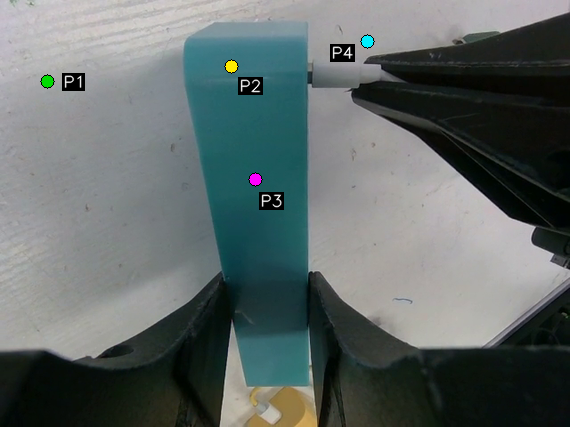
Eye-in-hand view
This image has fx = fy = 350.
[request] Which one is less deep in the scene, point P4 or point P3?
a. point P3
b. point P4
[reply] a. point P3
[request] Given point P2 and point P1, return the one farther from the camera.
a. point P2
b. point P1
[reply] b. point P1
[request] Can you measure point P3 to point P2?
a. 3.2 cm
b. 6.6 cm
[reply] a. 3.2 cm
